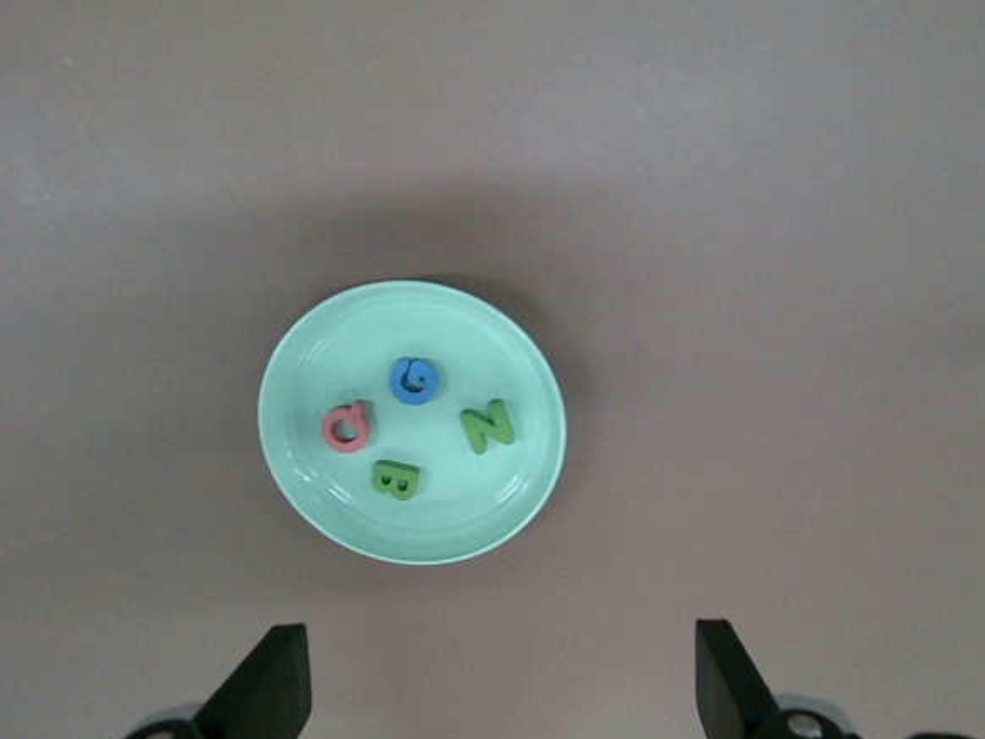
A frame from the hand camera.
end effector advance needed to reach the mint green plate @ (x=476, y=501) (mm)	291
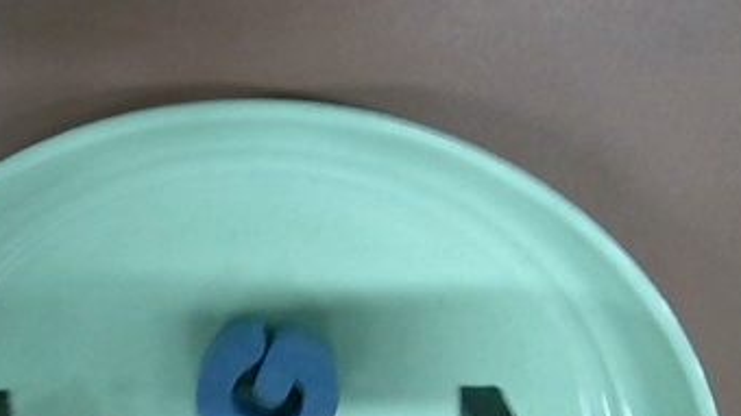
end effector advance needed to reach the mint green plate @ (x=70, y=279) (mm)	18
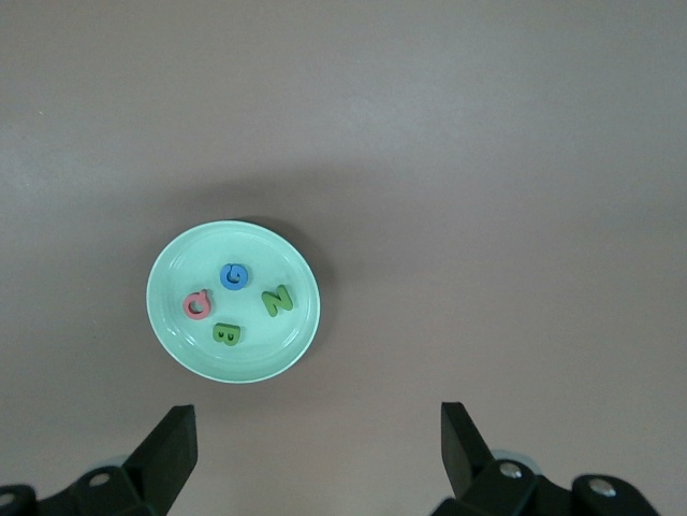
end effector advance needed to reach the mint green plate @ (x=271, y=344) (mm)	336
